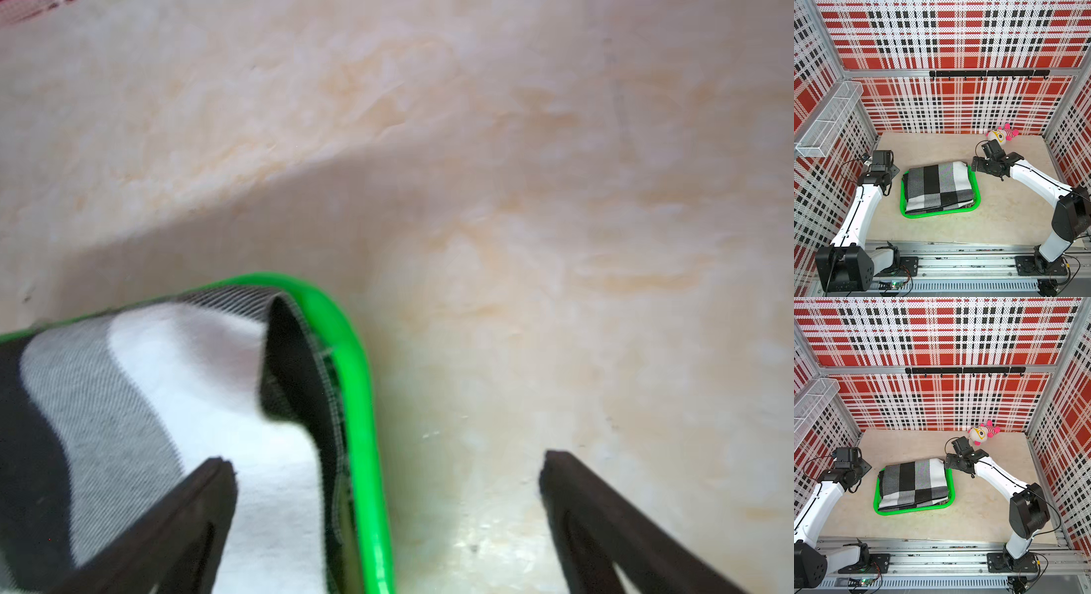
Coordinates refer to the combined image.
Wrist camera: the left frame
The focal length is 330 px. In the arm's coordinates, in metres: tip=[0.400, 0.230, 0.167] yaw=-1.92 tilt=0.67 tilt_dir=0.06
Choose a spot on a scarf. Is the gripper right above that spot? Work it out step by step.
Scarf: pixel (111, 392)
Where the gripper would land: (446, 400)
Error right in the image ~ -0.164 m
Error up in the image ~ 0.012 m
Image right, in the arm's axes = (cos(yaw), sin(yaw)) = (cos(-1.92), sin(-1.92)) = (-0.342, -0.940)
Image up, in the arm's axes = (-sin(yaw), cos(yaw)) = (0.940, -0.342)
Move = error right * image right + error up * image up = -0.164 * (-0.342, -0.940) + 0.012 * (0.940, -0.342) = (0.067, 0.150) m
Goal = tip + move = (0.400, 0.230) + (0.067, 0.150) = (0.467, 0.380) m
Length of the move = sqrt(0.067**2 + 0.150**2) = 0.164 m
Lined up (within 0.02 m)? 0.164 >= 0.02, so no
